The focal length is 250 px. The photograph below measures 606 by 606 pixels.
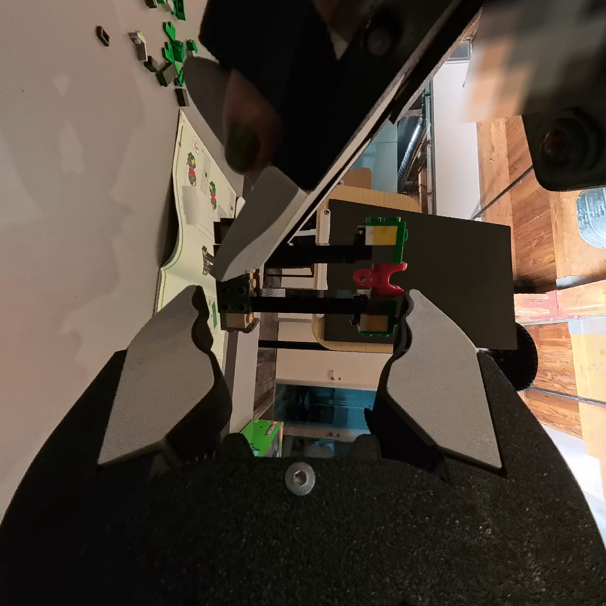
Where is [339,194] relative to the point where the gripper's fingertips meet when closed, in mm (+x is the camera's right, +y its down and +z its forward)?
(75, -214, 379)

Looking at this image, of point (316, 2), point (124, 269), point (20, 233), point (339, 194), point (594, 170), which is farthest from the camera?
point (339, 194)

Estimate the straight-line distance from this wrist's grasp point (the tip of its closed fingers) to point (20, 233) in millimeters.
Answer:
169

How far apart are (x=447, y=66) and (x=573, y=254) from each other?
3.882 metres

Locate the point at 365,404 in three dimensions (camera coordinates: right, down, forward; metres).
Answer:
(0.961, 1.549, 3.882)

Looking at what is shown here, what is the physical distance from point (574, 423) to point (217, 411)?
411.1cm

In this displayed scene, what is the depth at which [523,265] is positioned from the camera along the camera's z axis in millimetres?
3492

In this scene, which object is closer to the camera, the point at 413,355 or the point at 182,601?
the point at 182,601

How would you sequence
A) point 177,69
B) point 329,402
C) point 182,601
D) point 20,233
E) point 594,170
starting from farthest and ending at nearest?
point 329,402 → point 177,69 → point 20,233 → point 594,170 → point 182,601

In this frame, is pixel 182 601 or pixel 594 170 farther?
pixel 594 170

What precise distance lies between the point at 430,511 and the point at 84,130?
0.923 feet

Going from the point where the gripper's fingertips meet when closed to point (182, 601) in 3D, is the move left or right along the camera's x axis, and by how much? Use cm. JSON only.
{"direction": "left", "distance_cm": 1.7}

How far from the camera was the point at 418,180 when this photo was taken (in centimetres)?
499.7

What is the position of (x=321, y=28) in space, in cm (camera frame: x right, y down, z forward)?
(0.5, -6.8, 6.3)

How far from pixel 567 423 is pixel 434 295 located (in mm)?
3683

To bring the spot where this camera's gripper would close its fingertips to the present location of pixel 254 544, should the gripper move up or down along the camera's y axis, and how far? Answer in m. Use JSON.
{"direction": "down", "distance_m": 0.049}

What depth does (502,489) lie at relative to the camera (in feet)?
0.169

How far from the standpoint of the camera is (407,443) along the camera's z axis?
0.066m

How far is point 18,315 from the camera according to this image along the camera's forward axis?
149mm

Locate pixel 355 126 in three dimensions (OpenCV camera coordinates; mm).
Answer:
(14, -46, 66)

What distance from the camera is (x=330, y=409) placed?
391.1 cm

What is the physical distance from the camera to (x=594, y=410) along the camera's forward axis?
2.244 metres

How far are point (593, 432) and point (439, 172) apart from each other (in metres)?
3.666

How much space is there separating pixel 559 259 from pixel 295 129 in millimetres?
3503

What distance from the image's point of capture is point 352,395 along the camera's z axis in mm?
3891

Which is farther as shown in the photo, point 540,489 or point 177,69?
point 177,69

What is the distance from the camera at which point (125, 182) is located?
0.223 meters
